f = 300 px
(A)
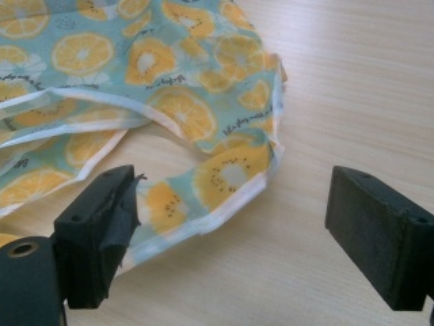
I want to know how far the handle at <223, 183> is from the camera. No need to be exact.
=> 0.17 meters.
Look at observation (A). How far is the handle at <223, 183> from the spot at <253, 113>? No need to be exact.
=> 0.08 meters.
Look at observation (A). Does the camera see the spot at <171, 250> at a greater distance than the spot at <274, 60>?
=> No.
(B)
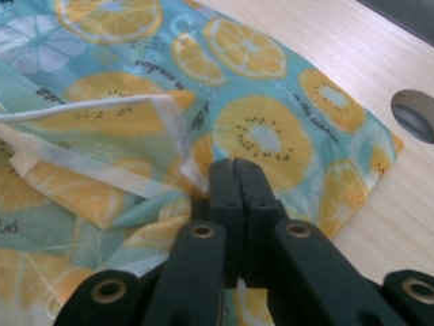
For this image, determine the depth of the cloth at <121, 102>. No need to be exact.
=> 0.10 meters.
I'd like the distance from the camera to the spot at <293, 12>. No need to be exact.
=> 0.25 meters.
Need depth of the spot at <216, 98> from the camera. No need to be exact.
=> 0.14 meters.
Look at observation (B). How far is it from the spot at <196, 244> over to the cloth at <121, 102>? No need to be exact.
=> 0.06 meters.
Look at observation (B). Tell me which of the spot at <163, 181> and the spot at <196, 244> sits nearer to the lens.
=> The spot at <196, 244>.
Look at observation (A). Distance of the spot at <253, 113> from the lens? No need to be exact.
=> 0.22 meters.
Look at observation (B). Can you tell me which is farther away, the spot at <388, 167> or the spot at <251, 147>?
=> The spot at <388, 167>.
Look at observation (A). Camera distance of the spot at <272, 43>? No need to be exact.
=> 0.29 meters.
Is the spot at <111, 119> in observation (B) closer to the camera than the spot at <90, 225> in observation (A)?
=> No.
